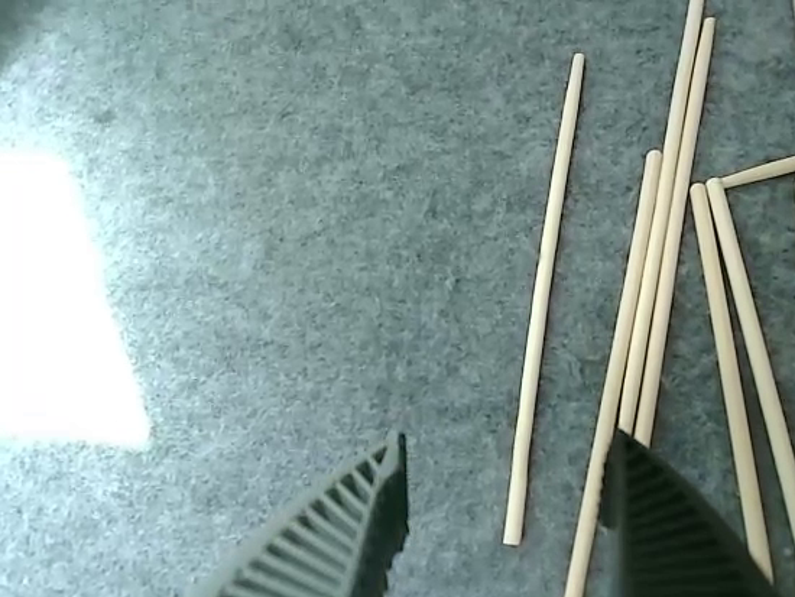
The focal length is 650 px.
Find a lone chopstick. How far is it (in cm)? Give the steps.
Location: (541, 288)
Endpoints: (510, 545), (575, 54)
Apparent size = sqrt((575 - 510)^2 + (545 - 54)^2) = 495 px
Actual size: about 19.4 cm
Distance from the camera = focal length * actual size / apparent size = 650 * 19.4 / 495 = 25.5 cm
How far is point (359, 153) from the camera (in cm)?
27.3
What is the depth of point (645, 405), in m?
0.223
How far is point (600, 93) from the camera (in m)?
0.263
